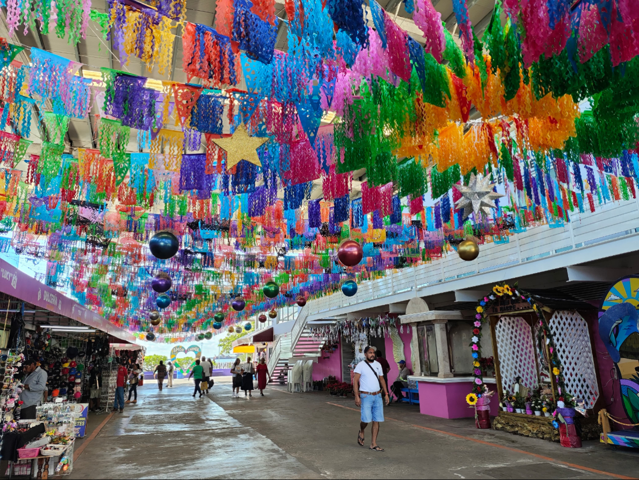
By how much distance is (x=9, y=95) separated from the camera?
171 inches

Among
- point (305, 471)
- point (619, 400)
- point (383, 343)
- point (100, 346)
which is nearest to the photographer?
point (305, 471)

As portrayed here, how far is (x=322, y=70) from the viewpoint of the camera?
13.2ft

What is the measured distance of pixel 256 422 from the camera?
10086 millimetres

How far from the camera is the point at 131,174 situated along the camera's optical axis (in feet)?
20.9

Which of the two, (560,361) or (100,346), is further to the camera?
(100,346)

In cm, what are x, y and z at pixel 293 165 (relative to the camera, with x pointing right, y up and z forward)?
(-34, 96, 554)

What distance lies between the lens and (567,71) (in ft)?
11.6

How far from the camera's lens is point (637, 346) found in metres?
6.55

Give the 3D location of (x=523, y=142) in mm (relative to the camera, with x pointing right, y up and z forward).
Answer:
(2576, 1231, 5438)

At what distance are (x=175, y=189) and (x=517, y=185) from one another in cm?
523

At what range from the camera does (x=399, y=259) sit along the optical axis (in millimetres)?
12398

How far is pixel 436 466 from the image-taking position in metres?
5.60

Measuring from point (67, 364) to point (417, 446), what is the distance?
9961 mm

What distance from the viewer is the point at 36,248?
516 inches

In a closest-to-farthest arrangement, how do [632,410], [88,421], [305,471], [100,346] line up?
[305,471] → [632,410] → [88,421] → [100,346]

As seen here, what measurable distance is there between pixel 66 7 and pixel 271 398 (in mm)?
15931

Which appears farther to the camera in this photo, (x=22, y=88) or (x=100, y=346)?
(x=100, y=346)

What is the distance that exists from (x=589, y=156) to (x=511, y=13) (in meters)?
3.37

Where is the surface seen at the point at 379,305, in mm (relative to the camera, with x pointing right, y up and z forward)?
(2132, -2351, 15352)

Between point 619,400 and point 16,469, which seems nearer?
point 16,469

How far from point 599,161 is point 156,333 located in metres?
47.4

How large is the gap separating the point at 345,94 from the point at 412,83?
701 mm
